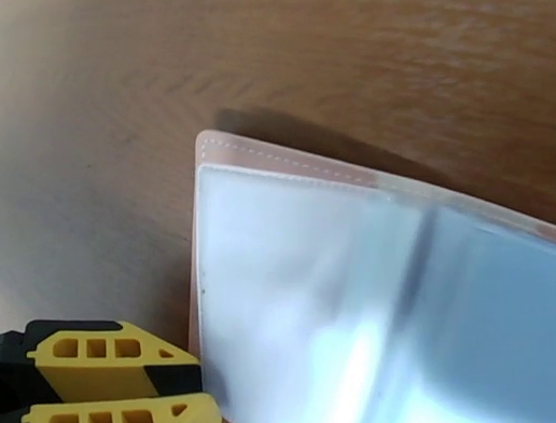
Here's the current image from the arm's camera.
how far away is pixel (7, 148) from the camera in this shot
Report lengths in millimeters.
255 mm
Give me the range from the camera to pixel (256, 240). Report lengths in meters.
0.144 m
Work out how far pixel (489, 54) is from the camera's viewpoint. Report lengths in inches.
3.8 in
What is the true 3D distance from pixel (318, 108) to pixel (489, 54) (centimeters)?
5.1 cm
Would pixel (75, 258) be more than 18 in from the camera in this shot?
no
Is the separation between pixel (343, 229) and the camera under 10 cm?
no
